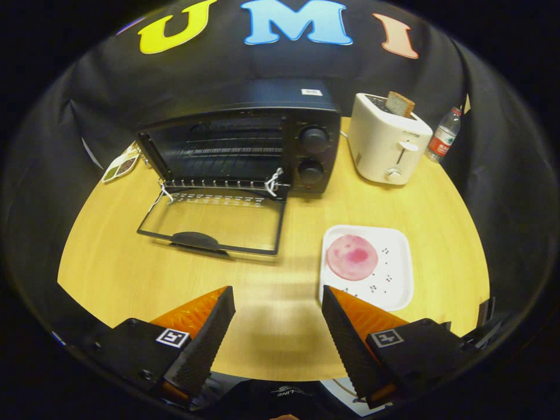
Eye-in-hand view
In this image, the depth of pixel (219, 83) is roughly four hundred ninety-two millimetres.
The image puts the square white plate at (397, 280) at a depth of two hundred thirty-three millimetres.
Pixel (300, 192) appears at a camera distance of three hundred forty-six millimetres.
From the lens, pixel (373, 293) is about two hundred twenty-five millimetres away.
